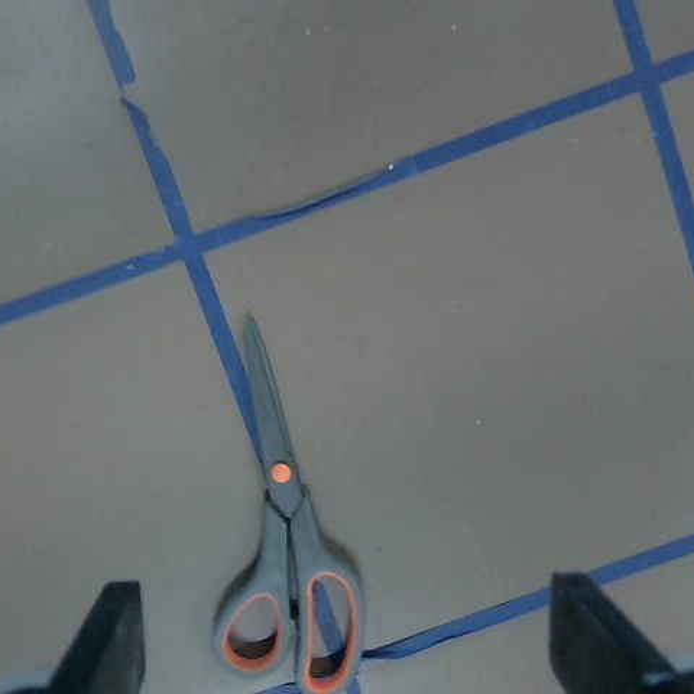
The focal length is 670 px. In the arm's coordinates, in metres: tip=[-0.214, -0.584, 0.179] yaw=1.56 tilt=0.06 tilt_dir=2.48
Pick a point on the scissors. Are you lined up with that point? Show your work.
Scissors: at (294, 567)
Where the gripper would land: (307, 440)
Offset right in the picture ≈ -0.008 m
Offset up in the picture ≈ -0.067 m
Picture right, in the arm's axes = (cos(yaw), sin(yaw)) = (cos(1.56), sin(1.56)) = (0.011, 1.000)
Picture up, in the arm's axes = (-sin(yaw), cos(yaw)) = (-1.000, 0.011)
Move = offset right × picture right + offset up × picture up = -0.008 × (0.011, 1.000) + (-0.067) × (-1.000, 0.011) = (0.067, -0.009) m
New position = tip + move = (-0.214, -0.584) + (0.067, -0.009) = (-0.147, -0.593) m
Distance to move = √(0.067² + (-0.009)²) = 0.068 m
Lined up (within 0.02 m)? 0.068 ≥ 0.02, so no
